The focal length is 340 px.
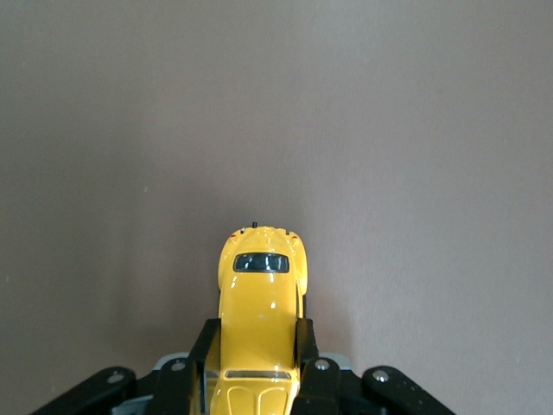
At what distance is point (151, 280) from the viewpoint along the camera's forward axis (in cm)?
18.6

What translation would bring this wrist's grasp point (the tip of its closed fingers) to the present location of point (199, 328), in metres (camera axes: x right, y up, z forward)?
(-0.033, -0.001, 0.016)

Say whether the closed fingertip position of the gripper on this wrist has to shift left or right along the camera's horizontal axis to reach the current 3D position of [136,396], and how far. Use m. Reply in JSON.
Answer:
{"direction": "left", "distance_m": 0.036}

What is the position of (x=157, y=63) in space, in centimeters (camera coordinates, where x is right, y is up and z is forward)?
(-7.7, 9.3, 21.0)

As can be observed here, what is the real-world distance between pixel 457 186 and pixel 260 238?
118mm

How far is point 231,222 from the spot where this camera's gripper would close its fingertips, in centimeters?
6.4

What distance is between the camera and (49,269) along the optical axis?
19.0 centimetres

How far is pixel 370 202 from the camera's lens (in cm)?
18.9

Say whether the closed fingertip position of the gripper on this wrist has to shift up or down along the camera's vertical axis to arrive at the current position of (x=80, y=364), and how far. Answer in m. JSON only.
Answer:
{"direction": "down", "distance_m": 0.021}

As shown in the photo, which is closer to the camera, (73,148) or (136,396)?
(136,396)

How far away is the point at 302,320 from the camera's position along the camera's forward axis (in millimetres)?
158

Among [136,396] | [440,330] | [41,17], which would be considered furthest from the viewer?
[41,17]

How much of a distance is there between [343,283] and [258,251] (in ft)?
0.197

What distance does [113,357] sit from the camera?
18.0 cm

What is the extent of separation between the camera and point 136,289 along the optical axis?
18.6 centimetres

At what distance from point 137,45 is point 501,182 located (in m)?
0.235

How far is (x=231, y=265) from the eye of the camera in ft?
0.482

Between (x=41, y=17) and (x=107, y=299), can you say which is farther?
(x=41, y=17)

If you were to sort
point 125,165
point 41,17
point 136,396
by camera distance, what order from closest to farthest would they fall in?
point 136,396 < point 125,165 < point 41,17

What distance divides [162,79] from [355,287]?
170 millimetres

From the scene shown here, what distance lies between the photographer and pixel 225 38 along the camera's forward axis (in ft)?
0.692

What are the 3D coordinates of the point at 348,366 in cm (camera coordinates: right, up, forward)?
(3.5, -7.7, 16.6)

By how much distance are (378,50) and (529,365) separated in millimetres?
193

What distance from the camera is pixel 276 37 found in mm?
209

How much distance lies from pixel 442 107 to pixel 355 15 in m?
0.080

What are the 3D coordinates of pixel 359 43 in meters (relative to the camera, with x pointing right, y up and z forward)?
(0.049, 0.104, 0.206)
